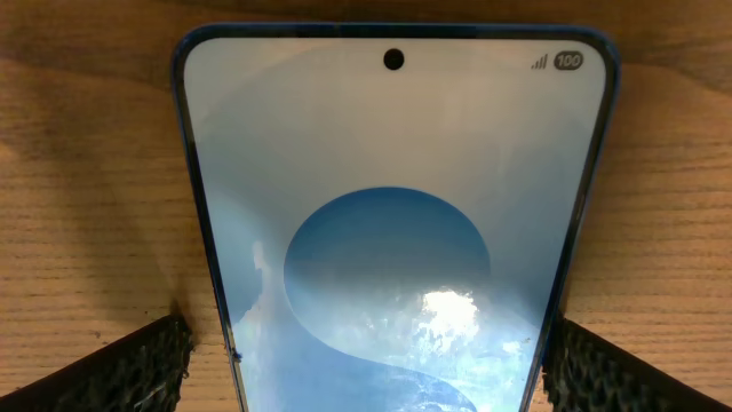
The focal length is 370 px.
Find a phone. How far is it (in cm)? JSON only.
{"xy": [392, 141], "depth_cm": 6.8}
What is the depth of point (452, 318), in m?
0.09
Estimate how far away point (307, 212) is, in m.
0.07
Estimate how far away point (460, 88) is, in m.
0.06
